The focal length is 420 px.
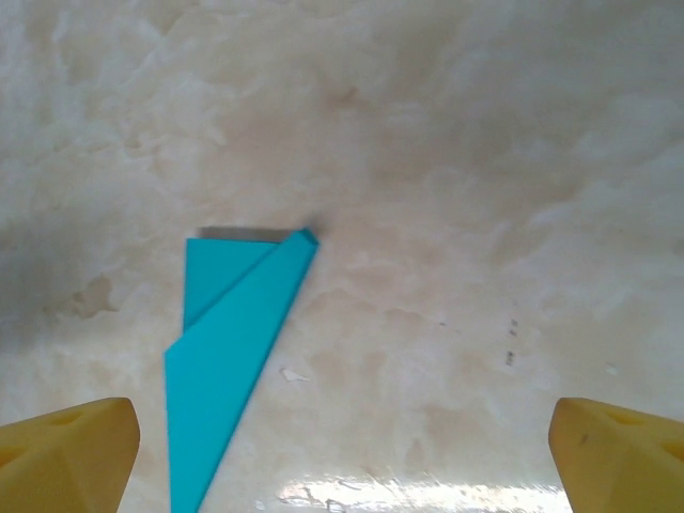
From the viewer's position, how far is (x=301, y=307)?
0.23m

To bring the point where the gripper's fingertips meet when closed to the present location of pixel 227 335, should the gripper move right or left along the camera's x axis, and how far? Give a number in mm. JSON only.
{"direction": "left", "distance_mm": 64}

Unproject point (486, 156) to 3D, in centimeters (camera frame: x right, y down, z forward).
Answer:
(6.8, -4.9, 19.6)

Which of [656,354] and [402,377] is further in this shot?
[402,377]

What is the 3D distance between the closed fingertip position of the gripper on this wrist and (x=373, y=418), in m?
0.13

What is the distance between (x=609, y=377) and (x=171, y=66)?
0.30m

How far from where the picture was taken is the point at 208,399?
0.24m

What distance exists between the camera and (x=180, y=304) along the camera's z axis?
0.26 metres

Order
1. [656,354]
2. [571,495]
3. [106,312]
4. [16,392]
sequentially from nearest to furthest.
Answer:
1. [571,495]
2. [656,354]
3. [106,312]
4. [16,392]

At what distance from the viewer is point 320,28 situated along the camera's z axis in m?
0.23

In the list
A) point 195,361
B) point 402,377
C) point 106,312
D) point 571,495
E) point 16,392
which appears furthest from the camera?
point 16,392

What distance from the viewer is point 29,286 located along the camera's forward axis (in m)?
0.32

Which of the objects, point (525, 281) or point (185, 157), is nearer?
point (525, 281)

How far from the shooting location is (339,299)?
223mm

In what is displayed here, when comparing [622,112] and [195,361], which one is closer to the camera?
[622,112]

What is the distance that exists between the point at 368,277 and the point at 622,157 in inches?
4.90

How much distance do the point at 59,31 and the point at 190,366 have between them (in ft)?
0.90

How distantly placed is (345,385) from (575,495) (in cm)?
14.3

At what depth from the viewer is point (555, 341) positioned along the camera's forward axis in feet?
0.60

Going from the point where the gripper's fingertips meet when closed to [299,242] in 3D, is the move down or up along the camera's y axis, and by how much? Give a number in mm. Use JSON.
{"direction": "up", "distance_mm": 45}

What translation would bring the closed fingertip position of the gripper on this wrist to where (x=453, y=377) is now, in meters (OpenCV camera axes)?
(0.052, 0.020, 0.106)

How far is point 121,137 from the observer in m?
0.28

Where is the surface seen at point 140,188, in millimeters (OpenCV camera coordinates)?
(-134, -48, 277)

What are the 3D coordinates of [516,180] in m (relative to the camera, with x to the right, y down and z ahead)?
(0.080, -0.037, 0.191)

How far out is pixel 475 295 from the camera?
0.646ft

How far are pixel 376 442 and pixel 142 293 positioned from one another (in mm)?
176

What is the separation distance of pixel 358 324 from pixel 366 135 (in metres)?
0.10
